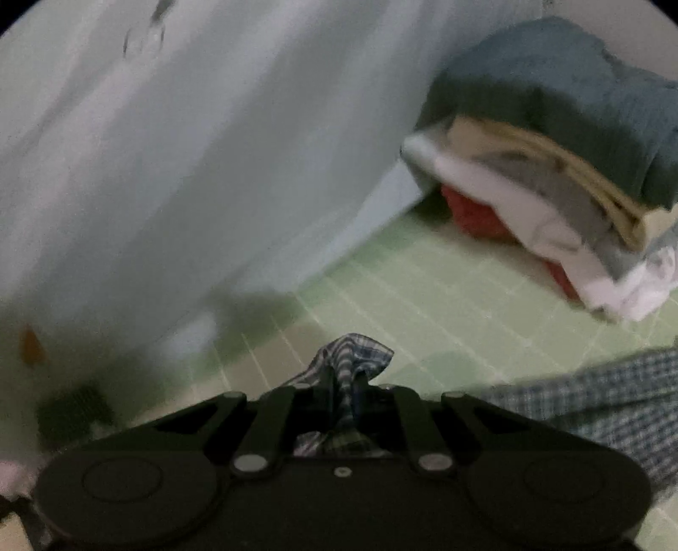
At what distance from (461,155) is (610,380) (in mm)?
254

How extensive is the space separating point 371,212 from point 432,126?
0.129 m

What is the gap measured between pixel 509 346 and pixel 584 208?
0.416 feet

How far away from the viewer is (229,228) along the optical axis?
10.45 inches

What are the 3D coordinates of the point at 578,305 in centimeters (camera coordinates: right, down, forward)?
(21.1, 0.9, 23.2)

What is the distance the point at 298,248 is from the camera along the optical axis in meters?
0.337

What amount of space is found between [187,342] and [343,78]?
30.5 cm

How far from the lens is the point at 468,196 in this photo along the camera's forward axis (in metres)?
0.302

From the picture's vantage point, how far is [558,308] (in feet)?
0.788

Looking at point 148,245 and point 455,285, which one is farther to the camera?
point 455,285

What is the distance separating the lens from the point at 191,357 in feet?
0.995

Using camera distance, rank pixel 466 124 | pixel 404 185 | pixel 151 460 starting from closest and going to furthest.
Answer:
pixel 151 460 → pixel 466 124 → pixel 404 185

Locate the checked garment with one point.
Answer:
(356, 352)

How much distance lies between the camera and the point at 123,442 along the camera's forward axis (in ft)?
0.176

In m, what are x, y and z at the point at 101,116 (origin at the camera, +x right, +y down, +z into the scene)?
(-0.155, -0.113, 0.130)

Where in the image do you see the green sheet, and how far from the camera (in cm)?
(423,296), 29.3 cm

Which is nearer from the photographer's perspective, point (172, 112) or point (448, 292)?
point (172, 112)

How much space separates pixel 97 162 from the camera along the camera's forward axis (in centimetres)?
14.8

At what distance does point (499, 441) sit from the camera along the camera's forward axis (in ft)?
0.197
